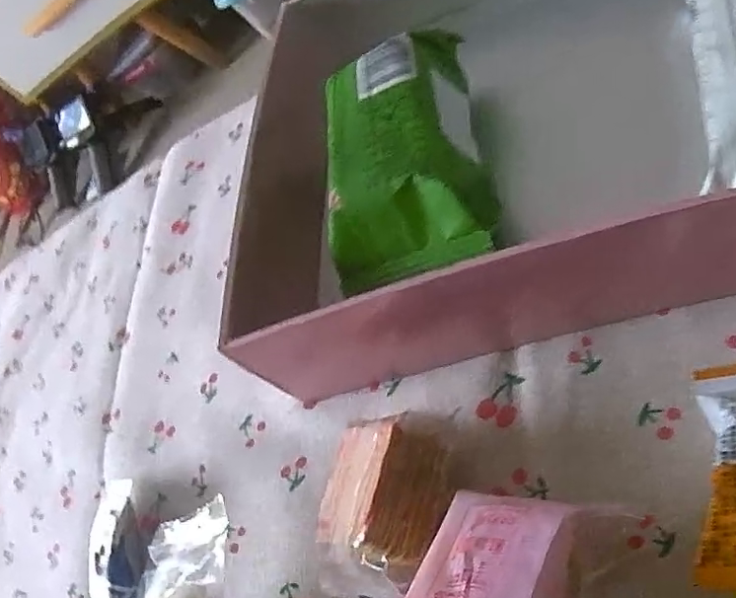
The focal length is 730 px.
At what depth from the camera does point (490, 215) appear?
0.223 m

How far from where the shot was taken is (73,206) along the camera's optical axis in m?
1.295

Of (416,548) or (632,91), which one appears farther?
(632,91)

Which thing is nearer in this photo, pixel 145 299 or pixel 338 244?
pixel 338 244

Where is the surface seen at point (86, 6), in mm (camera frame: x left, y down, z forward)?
(451, -487, 1061)

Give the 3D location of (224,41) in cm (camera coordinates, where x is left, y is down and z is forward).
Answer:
(25.5, -45.8, 122.6)

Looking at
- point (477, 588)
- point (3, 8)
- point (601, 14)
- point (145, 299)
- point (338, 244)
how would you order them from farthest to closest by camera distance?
point (3, 8)
point (145, 299)
point (601, 14)
point (338, 244)
point (477, 588)

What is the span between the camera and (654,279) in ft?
0.621

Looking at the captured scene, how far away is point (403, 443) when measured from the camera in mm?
192

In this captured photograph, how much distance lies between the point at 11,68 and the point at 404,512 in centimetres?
123.9

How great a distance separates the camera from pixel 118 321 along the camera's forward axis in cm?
36.2

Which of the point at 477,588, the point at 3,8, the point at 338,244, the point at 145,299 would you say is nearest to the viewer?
the point at 477,588

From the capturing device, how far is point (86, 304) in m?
0.396

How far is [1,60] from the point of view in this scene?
1.121 metres

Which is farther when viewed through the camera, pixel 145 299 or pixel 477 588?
pixel 145 299

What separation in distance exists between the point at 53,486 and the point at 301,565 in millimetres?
173

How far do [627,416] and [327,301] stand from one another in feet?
0.401

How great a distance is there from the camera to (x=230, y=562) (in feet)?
0.792

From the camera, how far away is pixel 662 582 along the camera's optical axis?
163mm

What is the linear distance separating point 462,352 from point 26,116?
4.328 feet

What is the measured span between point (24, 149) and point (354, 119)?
1238 mm

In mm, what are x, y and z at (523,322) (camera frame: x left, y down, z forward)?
(-44, 6, 210)

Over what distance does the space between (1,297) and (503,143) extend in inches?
14.72
